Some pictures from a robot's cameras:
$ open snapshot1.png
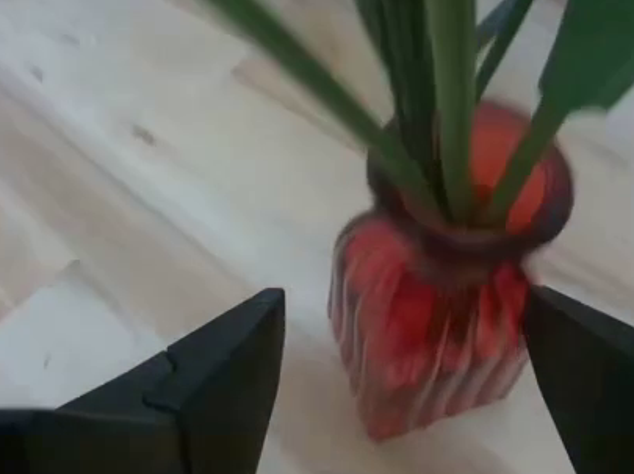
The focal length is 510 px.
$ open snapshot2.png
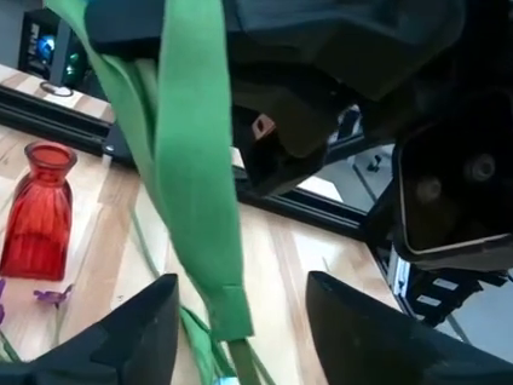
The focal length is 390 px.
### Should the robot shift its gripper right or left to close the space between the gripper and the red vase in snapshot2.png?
Left

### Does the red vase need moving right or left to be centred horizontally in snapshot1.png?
Left

